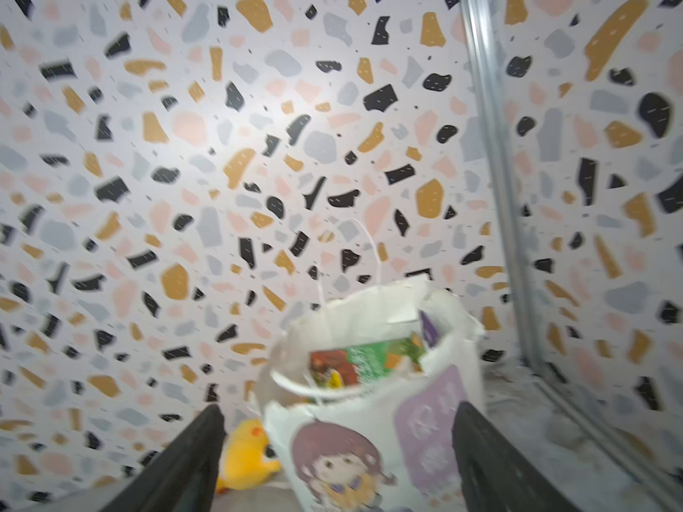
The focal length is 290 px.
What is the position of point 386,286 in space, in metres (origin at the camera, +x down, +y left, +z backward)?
(0.036, -0.058, -0.369)

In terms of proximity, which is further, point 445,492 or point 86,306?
point 86,306

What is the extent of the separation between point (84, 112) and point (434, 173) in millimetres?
613

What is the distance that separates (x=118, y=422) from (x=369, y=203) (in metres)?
0.662

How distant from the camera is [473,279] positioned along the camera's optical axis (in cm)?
56.1

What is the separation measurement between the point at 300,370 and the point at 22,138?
1.985ft

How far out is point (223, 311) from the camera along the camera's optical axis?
55.8 cm

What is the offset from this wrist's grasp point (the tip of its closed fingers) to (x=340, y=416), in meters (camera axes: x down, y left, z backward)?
(0.062, -0.001, -0.119)

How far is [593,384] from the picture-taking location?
0.454 m

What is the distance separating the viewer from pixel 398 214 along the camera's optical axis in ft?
1.750

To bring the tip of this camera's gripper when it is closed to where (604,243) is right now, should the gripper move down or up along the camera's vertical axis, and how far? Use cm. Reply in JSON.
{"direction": "up", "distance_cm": 6.5}

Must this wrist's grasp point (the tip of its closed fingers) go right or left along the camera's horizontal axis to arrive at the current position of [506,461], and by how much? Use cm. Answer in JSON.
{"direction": "right", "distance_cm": 4.1}

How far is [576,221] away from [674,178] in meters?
0.126

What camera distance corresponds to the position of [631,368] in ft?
1.254

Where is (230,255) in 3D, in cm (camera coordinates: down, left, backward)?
(-0.1, 20.9, -53.8)

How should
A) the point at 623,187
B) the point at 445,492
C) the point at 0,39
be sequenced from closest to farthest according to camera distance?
the point at 445,492 → the point at 623,187 → the point at 0,39

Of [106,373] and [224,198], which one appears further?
[106,373]

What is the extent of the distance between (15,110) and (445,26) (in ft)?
2.399

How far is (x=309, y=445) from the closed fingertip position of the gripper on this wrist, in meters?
0.159

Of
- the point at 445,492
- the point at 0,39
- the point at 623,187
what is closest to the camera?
the point at 445,492

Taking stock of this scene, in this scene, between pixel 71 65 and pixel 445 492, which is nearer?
pixel 445 492

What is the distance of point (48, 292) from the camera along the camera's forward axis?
0.532 metres

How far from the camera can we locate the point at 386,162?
20.27 inches

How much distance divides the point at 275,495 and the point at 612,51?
699 millimetres

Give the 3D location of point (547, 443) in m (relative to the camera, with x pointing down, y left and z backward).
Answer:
(0.242, -0.284, -0.398)

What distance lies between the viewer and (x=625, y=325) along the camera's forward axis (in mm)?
375

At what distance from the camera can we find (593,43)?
0.327 m
